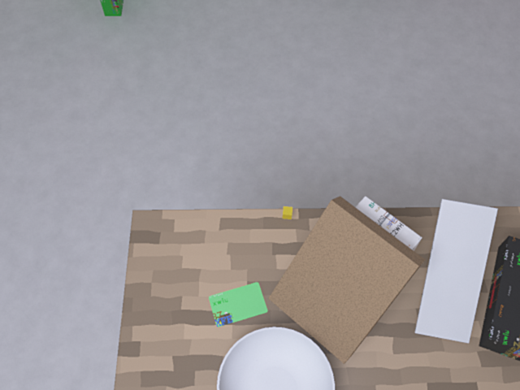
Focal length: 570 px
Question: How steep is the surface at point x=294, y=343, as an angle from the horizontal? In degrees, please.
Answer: approx. 52°

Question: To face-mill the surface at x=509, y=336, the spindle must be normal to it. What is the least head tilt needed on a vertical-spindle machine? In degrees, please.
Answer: approx. 0°

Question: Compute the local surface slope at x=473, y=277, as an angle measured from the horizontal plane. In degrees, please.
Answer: approx. 35°

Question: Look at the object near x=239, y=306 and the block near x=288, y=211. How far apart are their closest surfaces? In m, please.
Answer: approx. 0.127 metres

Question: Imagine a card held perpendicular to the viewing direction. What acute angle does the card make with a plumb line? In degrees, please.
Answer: approx. 61°

